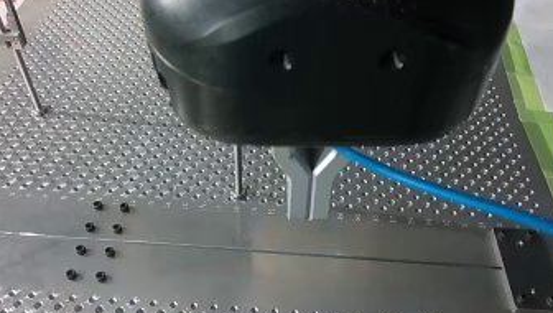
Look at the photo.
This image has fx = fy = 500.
Estimate how far from the lens the thin post at [237, 172] is.
Answer:
56.2 cm
What's the depth to point [341, 256]?
Answer:
53.6 cm
Roughly how much farther back than point [325, 262] is point [99, 106]?
Answer:
16.4 cm
